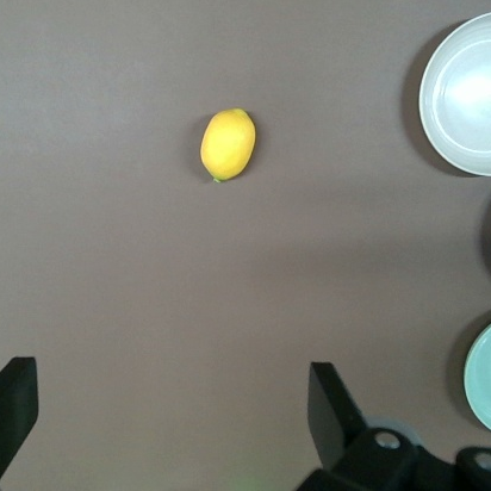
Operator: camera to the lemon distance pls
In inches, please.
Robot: The depth is 21.2 inches.
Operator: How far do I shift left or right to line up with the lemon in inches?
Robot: 1.6 inches right, approximately.
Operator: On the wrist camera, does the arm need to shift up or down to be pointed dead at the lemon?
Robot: That's a move up.
